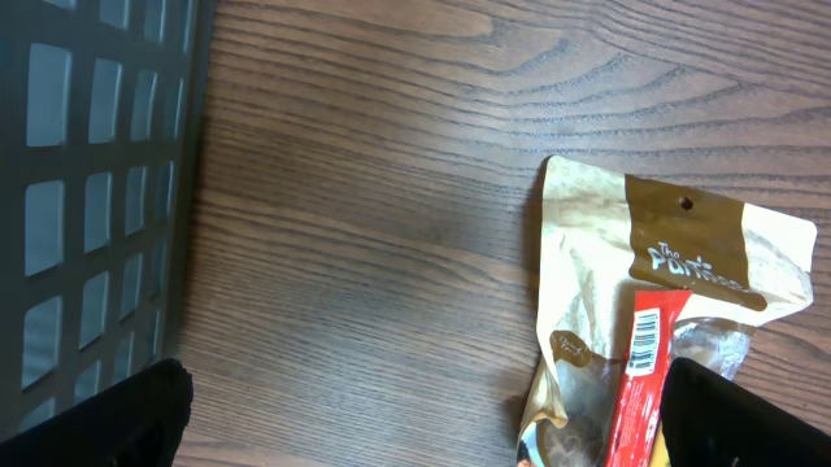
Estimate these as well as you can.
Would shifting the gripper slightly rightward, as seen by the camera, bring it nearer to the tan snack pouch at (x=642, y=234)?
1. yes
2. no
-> 1. yes
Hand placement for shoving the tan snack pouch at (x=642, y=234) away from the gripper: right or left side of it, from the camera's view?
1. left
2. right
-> 1. left
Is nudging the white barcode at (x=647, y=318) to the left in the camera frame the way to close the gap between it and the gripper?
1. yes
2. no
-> 1. yes
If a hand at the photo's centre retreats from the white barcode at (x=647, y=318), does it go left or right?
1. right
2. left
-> 2. left
